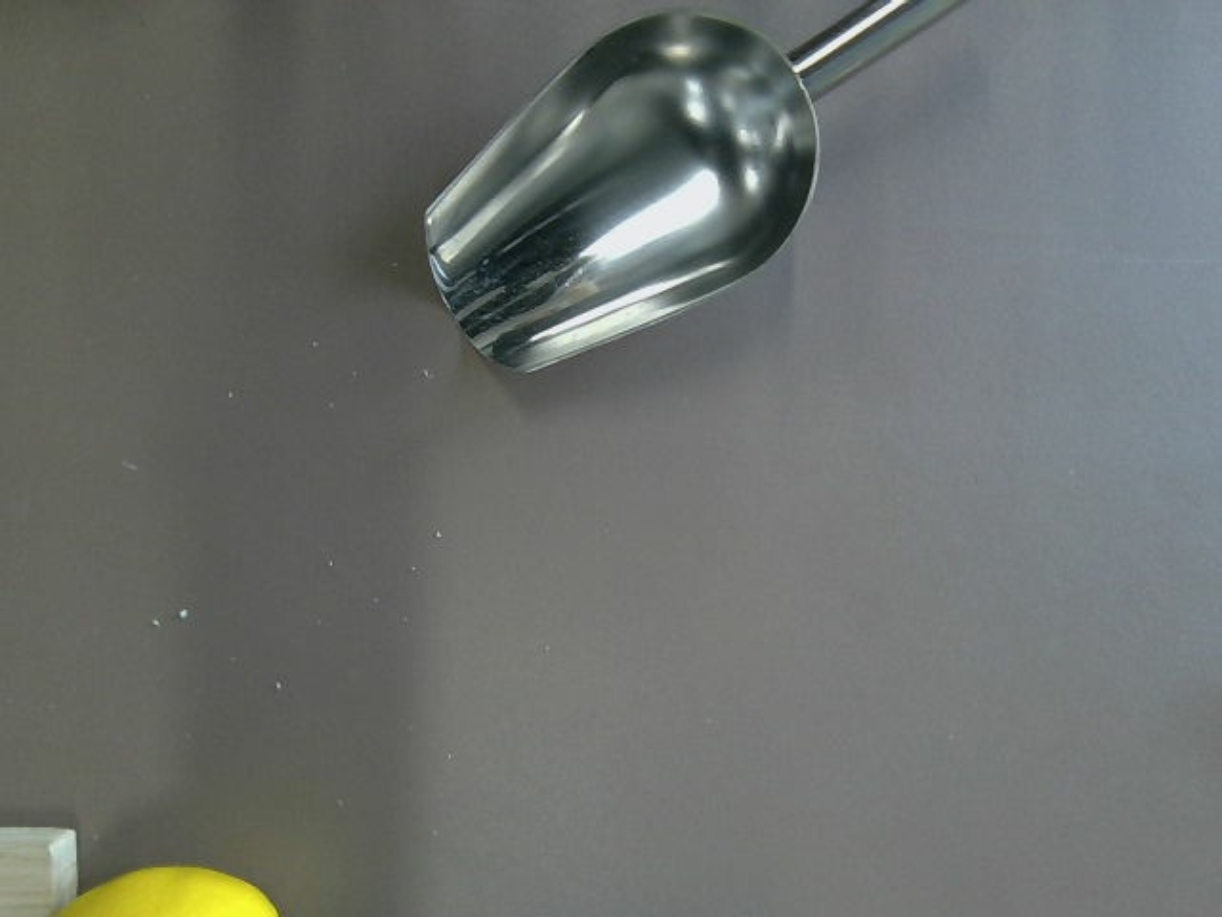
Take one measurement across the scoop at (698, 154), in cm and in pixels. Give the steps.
True size ~ 9.4 cm
Opposite edges: (594, 45), (783, 243)
Size in pixels = sqrt((783 - 594)**2 + (243 - 45)**2) = 274 px
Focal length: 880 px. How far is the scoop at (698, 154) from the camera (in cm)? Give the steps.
Distance from the camera = focal length * true size / size in pixels = 880 * 9.4 / 274 = 30.2 cm
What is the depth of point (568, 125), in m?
0.312
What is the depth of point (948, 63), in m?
0.347
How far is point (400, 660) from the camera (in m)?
0.345
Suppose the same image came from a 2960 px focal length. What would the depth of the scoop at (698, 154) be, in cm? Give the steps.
Distance from the camera = focal length * true size / size in pixels = 2960 * 9.4 / 274 = 101.5 cm
